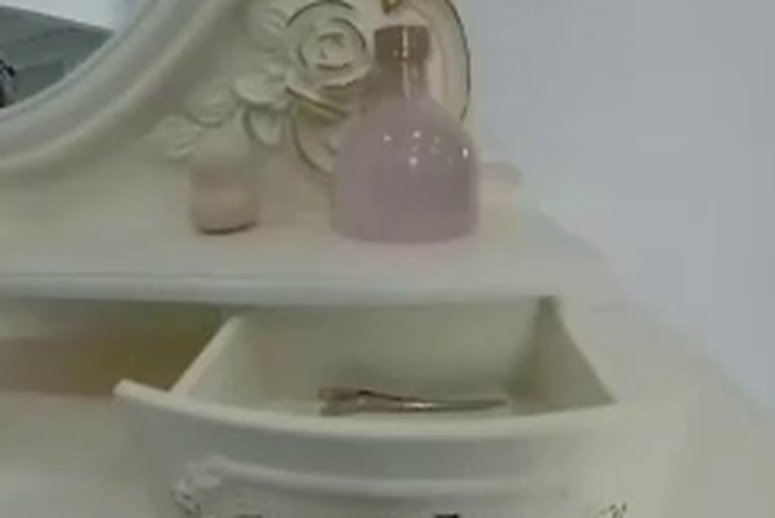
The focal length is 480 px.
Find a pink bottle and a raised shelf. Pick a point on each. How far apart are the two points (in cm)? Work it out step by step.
Pink bottle: pixel (408, 157), depth ~ 22.7 cm
Raised shelf: pixel (268, 255), depth ~ 22.6 cm
Gap across the image ~ 8.3 cm
Depth gap = 22.7 - 22.6 = 0.1 cm
Distance = sqrt(gap across the image**2 + depth gap**2) = sqrt(8.3**2 + 0.1**2) = 8.3 cm
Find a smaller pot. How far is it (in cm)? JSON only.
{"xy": [223, 189], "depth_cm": 27.4}
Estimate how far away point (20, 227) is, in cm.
33.6
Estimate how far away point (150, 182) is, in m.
0.32
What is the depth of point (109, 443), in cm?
24.6
